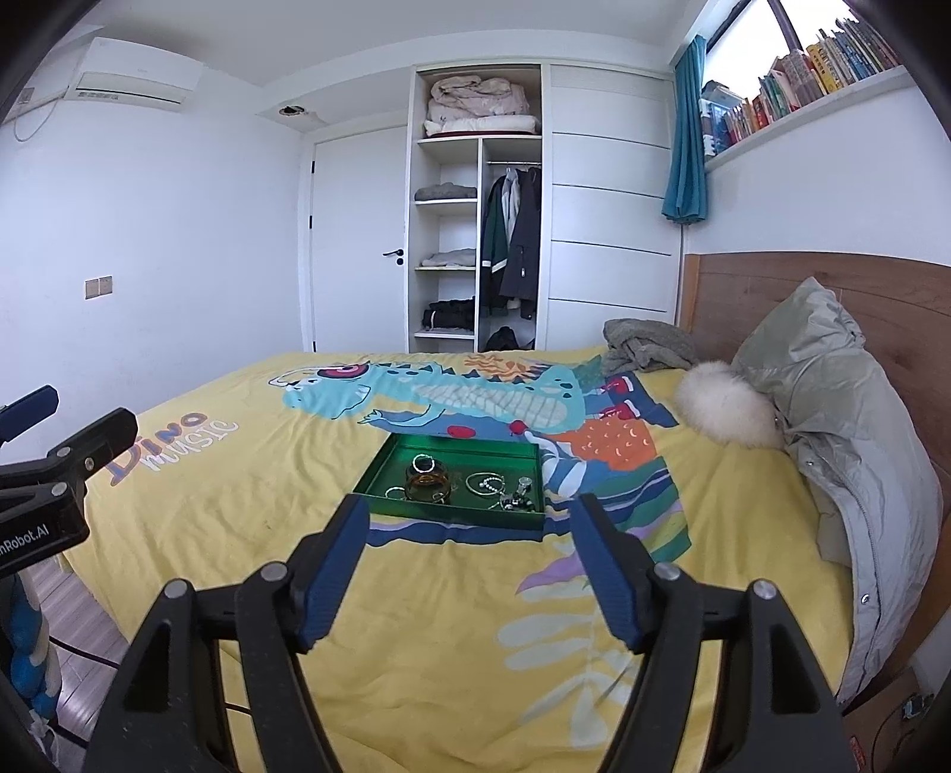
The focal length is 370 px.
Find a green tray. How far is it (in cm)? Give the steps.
Position in the image: (463, 457)
Endpoints: (364, 474), (541, 487)
Span in pixels = sqrt((541 - 364)^2 + (487 - 474)^2) = 177 px
Actual span: about 31.3 cm
Distance from the camera = focal length * actual span / span in pixels = 370 * 31.3 / 177 = 65.4 cm
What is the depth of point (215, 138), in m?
1.38
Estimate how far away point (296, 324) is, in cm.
266.0
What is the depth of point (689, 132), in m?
1.06
